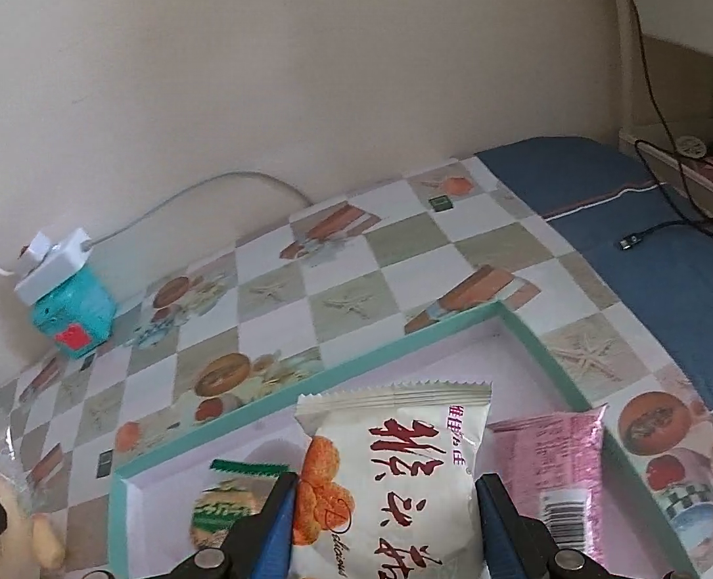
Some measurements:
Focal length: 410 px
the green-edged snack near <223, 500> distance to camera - 19.6 cm
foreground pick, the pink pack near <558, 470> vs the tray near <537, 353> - The pink pack
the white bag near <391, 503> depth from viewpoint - 9.5 cm
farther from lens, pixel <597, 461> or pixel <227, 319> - Pixel <227, 319>
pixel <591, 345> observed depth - 23.1 cm
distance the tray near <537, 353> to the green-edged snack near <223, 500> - 20.0 cm
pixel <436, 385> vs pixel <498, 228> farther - Pixel <498, 228>
